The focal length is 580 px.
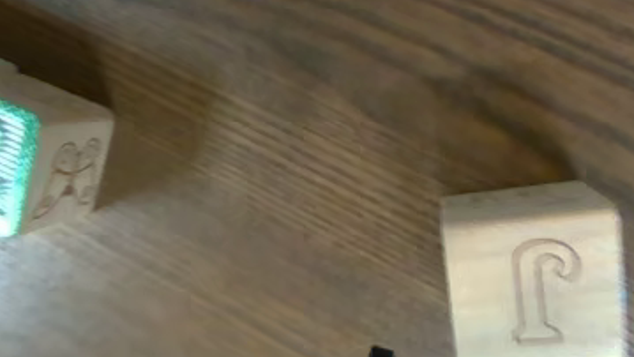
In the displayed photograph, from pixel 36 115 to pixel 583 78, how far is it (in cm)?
11.8

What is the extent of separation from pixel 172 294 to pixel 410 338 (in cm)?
6.5

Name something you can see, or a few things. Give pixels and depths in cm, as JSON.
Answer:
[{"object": "carved cube", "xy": [534, 276], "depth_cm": 10.4}, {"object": "table", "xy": [322, 20], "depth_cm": 13.5}]

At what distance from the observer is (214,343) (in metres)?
0.154

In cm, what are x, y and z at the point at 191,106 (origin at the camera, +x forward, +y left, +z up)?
(14.5, 3.2, 1.8)

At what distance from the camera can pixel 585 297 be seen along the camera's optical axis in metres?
0.103

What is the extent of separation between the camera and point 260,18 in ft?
0.453

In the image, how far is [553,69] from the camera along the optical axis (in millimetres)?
127

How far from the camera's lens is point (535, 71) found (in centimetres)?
12.8

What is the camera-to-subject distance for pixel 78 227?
0.157m

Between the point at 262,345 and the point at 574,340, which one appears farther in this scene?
the point at 262,345

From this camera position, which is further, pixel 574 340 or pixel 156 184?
pixel 156 184

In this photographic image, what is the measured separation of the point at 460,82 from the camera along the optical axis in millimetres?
131

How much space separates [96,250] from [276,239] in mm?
53

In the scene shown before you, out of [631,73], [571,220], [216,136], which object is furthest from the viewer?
[216,136]

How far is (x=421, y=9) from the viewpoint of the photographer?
0.428 feet

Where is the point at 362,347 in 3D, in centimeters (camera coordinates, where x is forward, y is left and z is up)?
(14.5, -1.2, -4.3)
